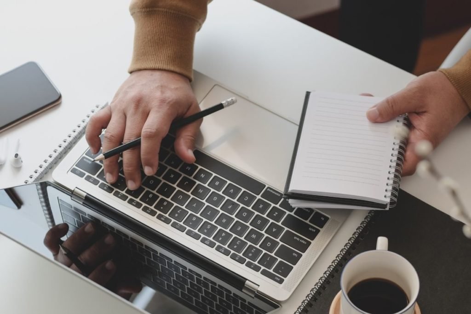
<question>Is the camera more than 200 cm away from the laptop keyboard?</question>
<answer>No.</answer>
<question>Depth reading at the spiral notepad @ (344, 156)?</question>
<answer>91.0 cm.</answer>
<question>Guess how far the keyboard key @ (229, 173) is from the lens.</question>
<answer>93.6 cm.</answer>
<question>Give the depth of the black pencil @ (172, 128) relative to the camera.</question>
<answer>95.7 cm.</answer>
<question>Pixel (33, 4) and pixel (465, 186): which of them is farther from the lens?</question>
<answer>Pixel (33, 4).</answer>
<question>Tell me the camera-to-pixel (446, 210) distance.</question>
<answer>91.4 cm.</answer>
